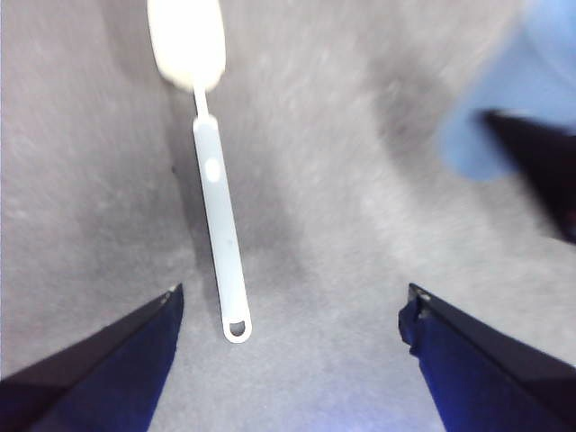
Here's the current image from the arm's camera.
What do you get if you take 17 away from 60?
43

Checking: how far is the point at x=219, y=236 from my camera right now? No need to be exact.
Roughly 29 centimetres

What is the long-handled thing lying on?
It is lying on a mottled grey surface.

How far off is the point at x=380, y=344 from the point at x=219, y=236? No need to be exact.
Roughly 15 centimetres

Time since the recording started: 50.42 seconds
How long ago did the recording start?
50.42 seconds ago

Find the distance between the point at x=305, y=390 and the point at x=211, y=239. No need to be exact.
Roughly 13 centimetres

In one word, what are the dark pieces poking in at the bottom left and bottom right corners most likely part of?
Gripper

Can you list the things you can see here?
I can see a white utensil with a cream head, a blurry blue object with a black part in front of it, and black gripper fingers, all over a grey surface.

